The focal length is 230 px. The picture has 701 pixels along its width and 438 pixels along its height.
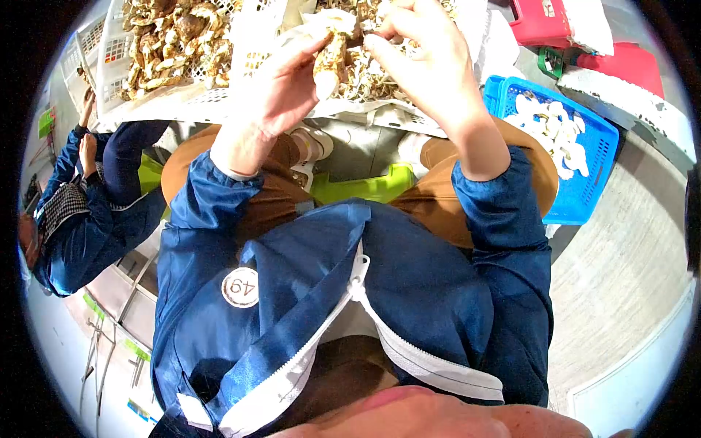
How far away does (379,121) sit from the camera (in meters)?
0.383

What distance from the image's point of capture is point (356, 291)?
0.408 feet

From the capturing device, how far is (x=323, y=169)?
2.633ft

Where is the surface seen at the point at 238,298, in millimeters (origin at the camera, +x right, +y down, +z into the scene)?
(-83, 52, 127)

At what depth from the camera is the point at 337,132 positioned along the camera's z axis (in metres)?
0.712

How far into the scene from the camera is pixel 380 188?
0.692 metres

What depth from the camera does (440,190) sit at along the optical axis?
37.2 centimetres

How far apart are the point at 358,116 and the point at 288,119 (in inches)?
7.89

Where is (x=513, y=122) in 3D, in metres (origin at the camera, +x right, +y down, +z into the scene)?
(0.420, -0.274, 0.481)

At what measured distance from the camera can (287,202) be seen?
39.1 cm

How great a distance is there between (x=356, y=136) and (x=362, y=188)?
18.3 centimetres

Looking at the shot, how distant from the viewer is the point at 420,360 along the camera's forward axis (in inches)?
3.54

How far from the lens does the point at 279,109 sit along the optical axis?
192mm

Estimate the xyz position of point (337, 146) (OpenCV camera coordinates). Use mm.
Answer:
(-91, -258, 757)
